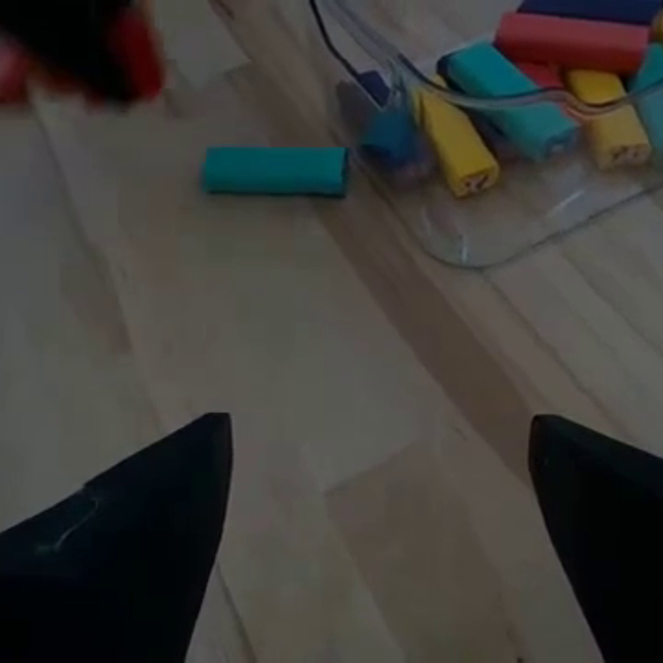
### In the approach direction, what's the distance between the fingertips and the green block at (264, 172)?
In the pointing direction, the distance still to close between the jaws and the green block at (264, 172) is 22.4 cm.

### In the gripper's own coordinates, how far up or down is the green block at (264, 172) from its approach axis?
The up/down offset of the green block at (264, 172) from the tool axis, in the gripper frame, is 2.5 cm up.

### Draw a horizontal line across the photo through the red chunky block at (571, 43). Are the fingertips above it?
No.

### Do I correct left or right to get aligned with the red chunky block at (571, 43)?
Relative to the gripper, the red chunky block at (571, 43) is on the right.

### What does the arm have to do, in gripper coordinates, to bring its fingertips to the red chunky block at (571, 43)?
Using the gripper's own axes, the move from the fingertips to the red chunky block at (571, 43) is 11.5 cm right, 8.9 cm up and 24.7 cm forward.

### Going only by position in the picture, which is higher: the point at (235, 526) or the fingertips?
In the picture, the fingertips appear higher than the point at (235, 526).

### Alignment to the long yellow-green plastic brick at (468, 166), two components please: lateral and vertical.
To aim the arm at the long yellow-green plastic brick at (468, 166), jog it 5.7 cm right and 3.0 cm up.

